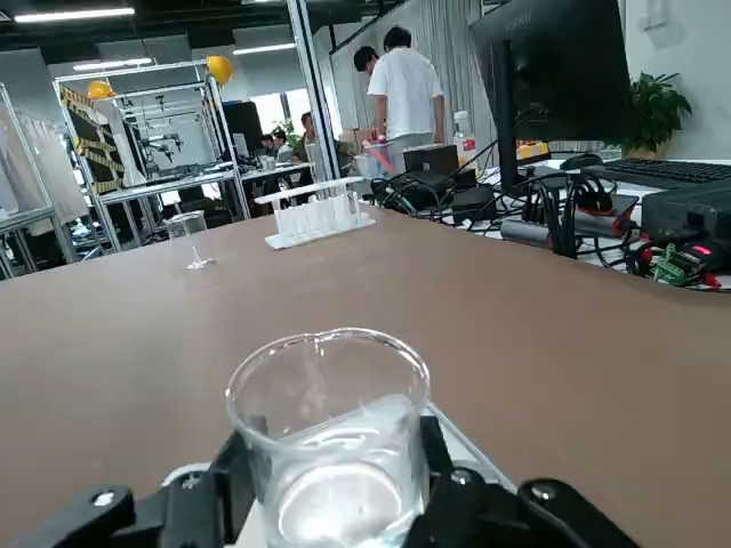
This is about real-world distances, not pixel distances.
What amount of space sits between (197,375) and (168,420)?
7.1cm

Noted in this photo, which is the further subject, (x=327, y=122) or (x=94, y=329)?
(x=327, y=122)

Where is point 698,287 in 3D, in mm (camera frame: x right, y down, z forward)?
(324, 11, 429)

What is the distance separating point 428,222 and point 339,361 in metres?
0.72

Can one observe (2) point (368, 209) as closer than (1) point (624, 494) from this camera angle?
No

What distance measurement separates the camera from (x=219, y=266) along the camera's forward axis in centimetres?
82.3

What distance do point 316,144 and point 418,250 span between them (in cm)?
73.8

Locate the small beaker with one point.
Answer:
[328,440]

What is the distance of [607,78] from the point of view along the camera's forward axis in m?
0.81

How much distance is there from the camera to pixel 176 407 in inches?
14.67

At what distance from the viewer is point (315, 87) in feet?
4.12

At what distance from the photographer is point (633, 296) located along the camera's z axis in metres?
0.42

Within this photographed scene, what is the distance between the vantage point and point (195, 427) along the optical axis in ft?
1.11

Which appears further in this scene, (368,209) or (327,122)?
(327,122)

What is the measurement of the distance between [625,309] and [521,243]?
0.28m

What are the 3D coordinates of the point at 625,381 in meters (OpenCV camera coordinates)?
(0.177, 0.073, 0.300)

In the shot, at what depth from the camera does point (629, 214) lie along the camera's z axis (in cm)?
61.4

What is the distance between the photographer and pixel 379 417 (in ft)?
0.52
